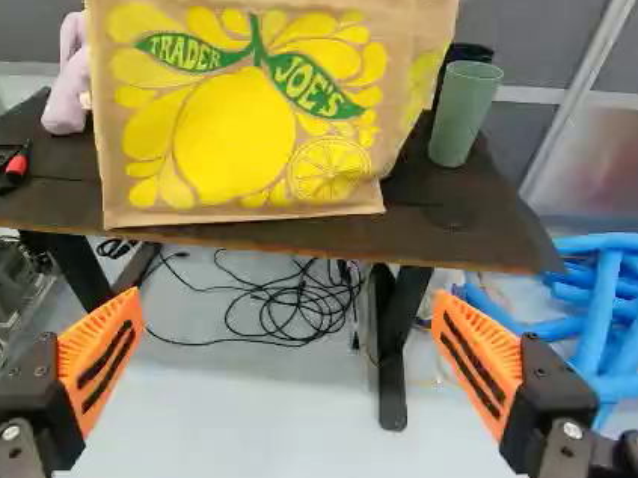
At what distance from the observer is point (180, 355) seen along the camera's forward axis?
104.8 cm

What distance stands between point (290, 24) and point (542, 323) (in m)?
1.188

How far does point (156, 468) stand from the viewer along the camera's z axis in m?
0.845

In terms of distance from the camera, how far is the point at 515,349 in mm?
143

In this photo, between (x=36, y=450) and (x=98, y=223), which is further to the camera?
(x=98, y=223)

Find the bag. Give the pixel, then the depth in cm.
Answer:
(246, 144), 50.3 cm

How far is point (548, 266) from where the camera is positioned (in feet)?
1.773

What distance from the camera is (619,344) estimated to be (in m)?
1.100

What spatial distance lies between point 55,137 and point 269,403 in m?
0.817

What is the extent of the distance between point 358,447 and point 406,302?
38.7cm

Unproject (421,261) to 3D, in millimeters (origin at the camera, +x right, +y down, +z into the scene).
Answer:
(143, 31, 521)

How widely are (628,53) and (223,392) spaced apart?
4.447 ft

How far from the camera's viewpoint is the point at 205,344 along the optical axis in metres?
1.080

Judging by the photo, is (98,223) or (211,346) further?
(211,346)

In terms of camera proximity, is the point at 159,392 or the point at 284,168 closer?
the point at 284,168

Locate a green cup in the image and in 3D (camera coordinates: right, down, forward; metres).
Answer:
(465, 112), at (0.255, -0.223, 0.644)

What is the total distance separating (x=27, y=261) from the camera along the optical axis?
3.402 ft

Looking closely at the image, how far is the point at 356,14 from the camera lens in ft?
1.440

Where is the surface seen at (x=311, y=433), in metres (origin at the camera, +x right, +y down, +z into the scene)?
(-0.021, 0.496, 0.941)
